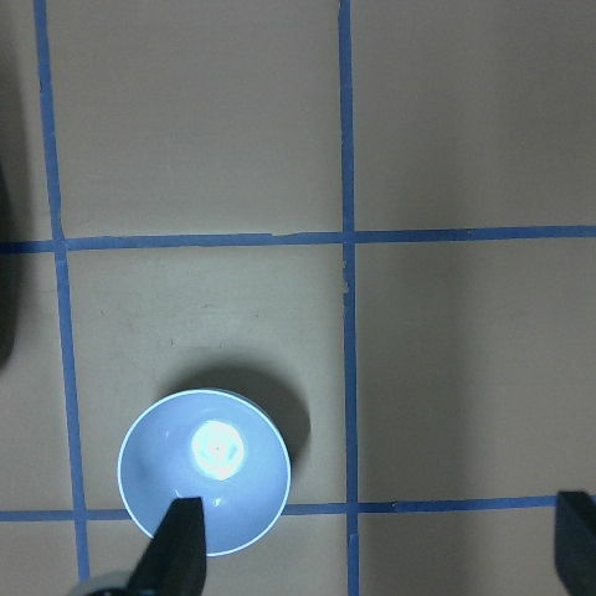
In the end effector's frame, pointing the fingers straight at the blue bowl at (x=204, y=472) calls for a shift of 122 millimetres left and 127 millimetres down.
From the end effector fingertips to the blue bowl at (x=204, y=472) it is 369 millimetres.
